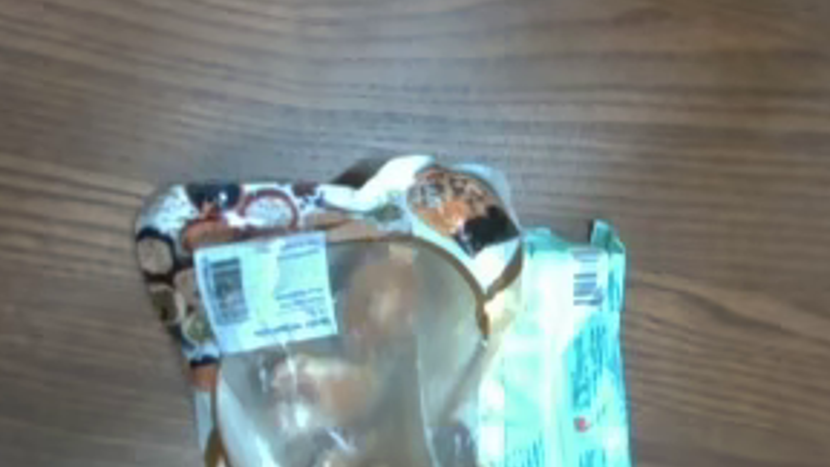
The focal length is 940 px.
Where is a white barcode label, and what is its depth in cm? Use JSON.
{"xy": [260, 278], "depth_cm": 34.2}
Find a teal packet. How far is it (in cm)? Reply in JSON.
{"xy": [557, 407], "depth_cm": 37.4}
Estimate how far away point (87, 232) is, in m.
0.356
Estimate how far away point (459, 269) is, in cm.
36.0
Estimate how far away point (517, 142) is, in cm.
40.2
